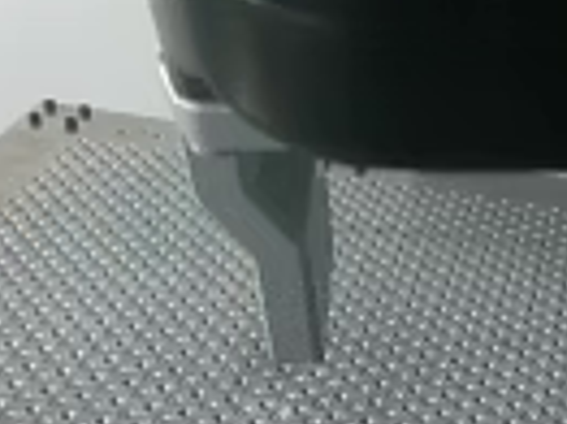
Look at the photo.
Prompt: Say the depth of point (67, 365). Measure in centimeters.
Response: 78.7 cm

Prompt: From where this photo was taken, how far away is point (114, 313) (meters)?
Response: 0.844 m

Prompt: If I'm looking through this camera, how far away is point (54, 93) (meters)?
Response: 1.697 m

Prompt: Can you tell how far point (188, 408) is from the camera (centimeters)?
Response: 74.9 cm

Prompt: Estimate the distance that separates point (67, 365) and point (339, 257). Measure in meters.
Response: 0.221 m

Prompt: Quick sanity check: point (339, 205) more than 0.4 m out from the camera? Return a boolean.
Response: True

